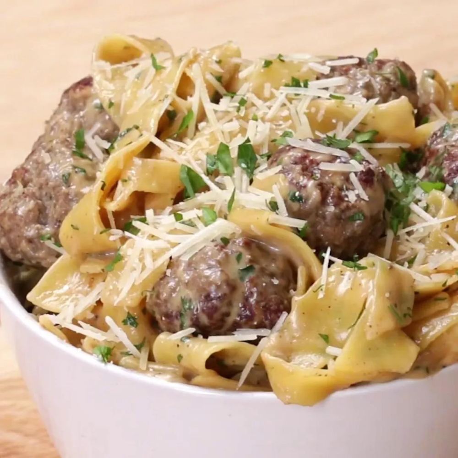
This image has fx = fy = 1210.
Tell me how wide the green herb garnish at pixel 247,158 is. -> 0.2 inches
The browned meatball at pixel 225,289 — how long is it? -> 1.6 inches
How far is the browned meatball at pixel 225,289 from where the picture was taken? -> 12.7 inches
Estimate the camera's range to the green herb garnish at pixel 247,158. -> 13.7 inches
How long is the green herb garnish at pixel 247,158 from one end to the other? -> 0.4 inches
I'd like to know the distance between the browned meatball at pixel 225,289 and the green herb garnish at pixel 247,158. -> 1.8 inches
